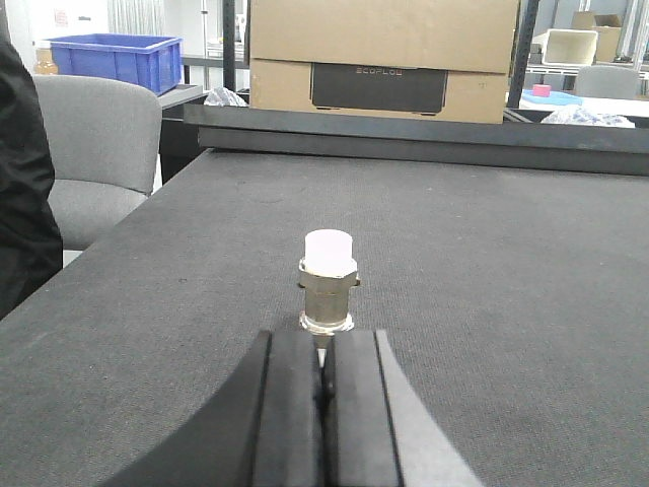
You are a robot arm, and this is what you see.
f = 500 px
1. The blue plastic crate located at (147, 61) is the goal; which way does the large cardboard box located at (383, 58) move relative to the camera: farther or closer? Format: JSON
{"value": "farther"}
2. Relative to where the blue plastic crate located at (147, 61) is in the frame, is the white cap located at (328, 248) up or down? Format: JSON
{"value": "down"}
3. depth check: moving the large cardboard box located at (383, 58) to the white cap located at (328, 248), does it go closer to the camera or farther from it? Format: JSON
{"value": "closer"}
4. Would a person carrying the blue plastic crate located at (147, 61) over to the white cap located at (328, 248) have to move it toward the right or the left side of the photo? Format: JSON
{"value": "right"}
5. Seen from the wrist camera, is moving the blue plastic crate located at (147, 61) toward the large cardboard box located at (383, 58) a move to the right or to the left? Format: JSON
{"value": "right"}
